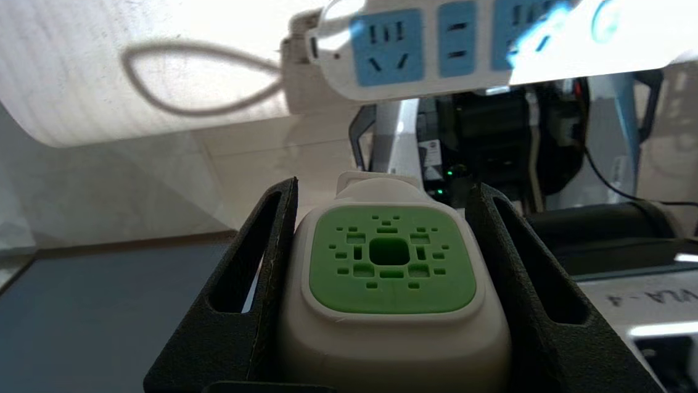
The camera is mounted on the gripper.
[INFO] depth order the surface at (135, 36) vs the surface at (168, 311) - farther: The surface at (168, 311).
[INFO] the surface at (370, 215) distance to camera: 94mm.
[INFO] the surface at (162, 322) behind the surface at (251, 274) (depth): 1025mm.
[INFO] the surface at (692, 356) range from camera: 283mm.
